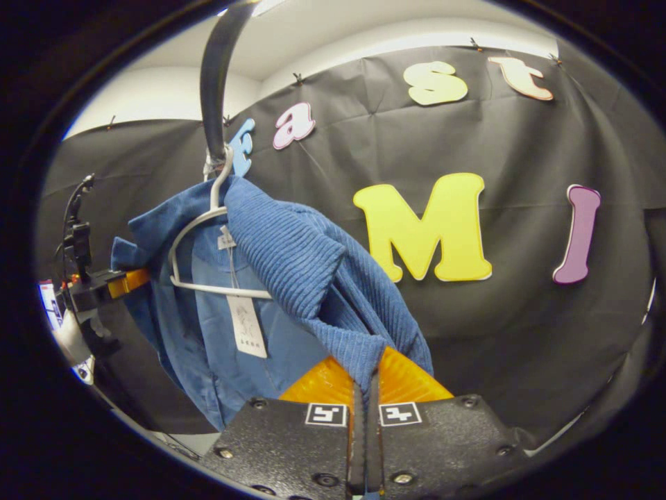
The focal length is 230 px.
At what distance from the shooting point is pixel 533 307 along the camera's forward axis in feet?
1.24

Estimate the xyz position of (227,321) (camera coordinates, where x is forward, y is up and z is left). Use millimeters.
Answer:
(264, -108, 147)

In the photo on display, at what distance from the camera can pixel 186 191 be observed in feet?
0.76

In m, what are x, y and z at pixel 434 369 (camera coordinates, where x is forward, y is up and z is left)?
(0.544, -0.429, -0.305)

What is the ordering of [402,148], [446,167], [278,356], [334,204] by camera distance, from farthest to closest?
[334,204] → [402,148] → [446,167] → [278,356]

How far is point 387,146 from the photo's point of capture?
1.915ft

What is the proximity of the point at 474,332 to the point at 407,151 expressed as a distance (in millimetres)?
613

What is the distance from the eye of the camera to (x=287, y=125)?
78.7 centimetres

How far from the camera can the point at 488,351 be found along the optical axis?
0.46 m

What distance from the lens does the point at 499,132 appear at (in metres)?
0.39

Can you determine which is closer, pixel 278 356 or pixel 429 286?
pixel 278 356

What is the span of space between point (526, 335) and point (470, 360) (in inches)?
7.63

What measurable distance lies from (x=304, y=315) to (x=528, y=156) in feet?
2.10

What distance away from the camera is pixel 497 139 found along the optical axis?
395 mm

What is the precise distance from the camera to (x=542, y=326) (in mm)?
365

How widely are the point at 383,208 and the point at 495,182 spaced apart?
32.0 centimetres

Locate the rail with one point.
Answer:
(216, 77)

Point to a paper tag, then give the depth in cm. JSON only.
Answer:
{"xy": [245, 322], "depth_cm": 24.4}

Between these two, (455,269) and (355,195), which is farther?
(355,195)
